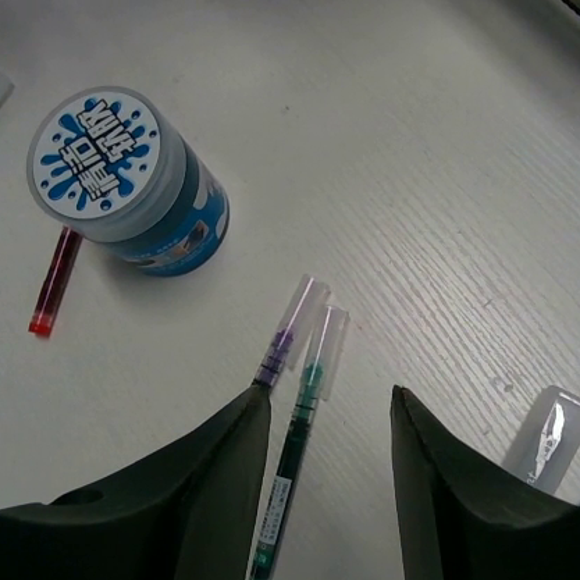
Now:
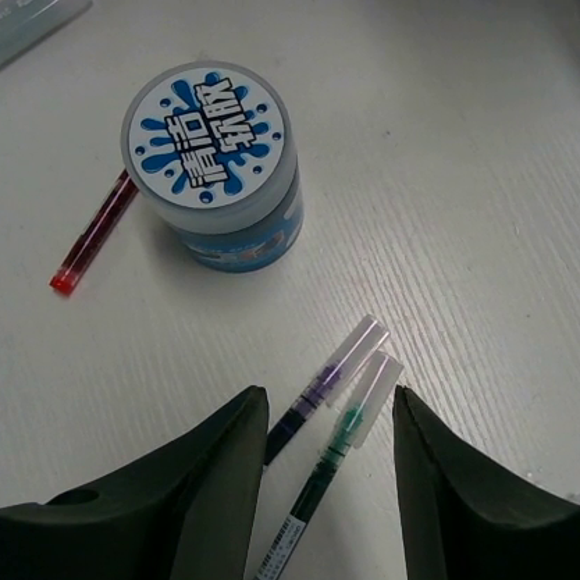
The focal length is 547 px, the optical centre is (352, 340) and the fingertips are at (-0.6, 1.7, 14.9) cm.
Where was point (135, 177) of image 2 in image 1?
[45, 206]
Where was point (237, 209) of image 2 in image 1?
[134, 207]
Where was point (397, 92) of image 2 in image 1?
[286, 69]
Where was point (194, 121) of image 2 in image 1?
[83, 145]
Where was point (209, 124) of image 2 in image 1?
[95, 143]
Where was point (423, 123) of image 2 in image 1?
[316, 88]
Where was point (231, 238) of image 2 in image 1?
[148, 238]
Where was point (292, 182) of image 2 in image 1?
[187, 173]
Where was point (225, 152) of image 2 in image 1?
[113, 162]
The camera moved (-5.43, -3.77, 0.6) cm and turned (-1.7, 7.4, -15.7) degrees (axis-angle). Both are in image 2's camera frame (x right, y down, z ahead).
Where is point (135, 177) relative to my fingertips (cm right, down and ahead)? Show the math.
In image 1: (45, 206)
Lens distortion: small
Without the rotation = (45, 206) rotated by (1.7, -7.4, 15.7) degrees = (-2, 81)
Parallax in x = -2 - 135 = -137 px
Pixels from centre = -2 - 352 = -354 px
Depth = (focal length · move right - pixels from centre · move ahead) / parallax = (547 · (-5.43) - (-354) · 0.6) / (-137) = (-2970.21 - (-212.4)) / (-137) = -2757.81 / (-137) = 20.1 cm
Right of the camera = (x - centre x) · depth / focal length = (135 - 352) · 20.1 / 547 = -8.0 cm
Down from the camera = (y - centre y) · depth / focal length = (177 - 340) · 20.1 / 547 = -6.0 cm
Offset = (right, down, depth) - fingertips = (-8.0, -6.0, 20.1) - (-0.6, 1.7, 14.9) = (-7.4, -7.7, 5.2) cm
If I closed now, would that point be between the fingertips? no
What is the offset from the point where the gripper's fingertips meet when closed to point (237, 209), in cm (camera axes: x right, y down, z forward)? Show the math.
In image 1: (134, 207)
Lens distortion: small
Without the rotation = (134, 207) rotated by (1.7, -7.4, 15.7) degrees = (96, 114)
Parallax in x = 96 - 237 = -141 px
Pixels from centre = 96 - 352 = -256 px
Depth = (focal length · move right - pixels from centre · move ahead) / parallax = (547 · (-5.43) - (-256) · 0.6) / (-141) = (-2970.21 - (-153.6)) / (-141) = -2816.61 / (-141) = 20.0 cm
Right of the camera = (x - centre x) · depth / focal length = (237 - 352) · 20.0 / 547 = -4.2 cm
Down from the camera = (y - centre y) · depth / focal length = (209 - 340) · 20.0 / 547 = -4.8 cm
Offset = (right, down, depth) - fingertips = (-4.2, -4.8, 20.0) - (-0.6, 1.7, 14.9) = (-3.6, -6.5, 5.1) cm
If I closed now, would that point be between the fingertips? no
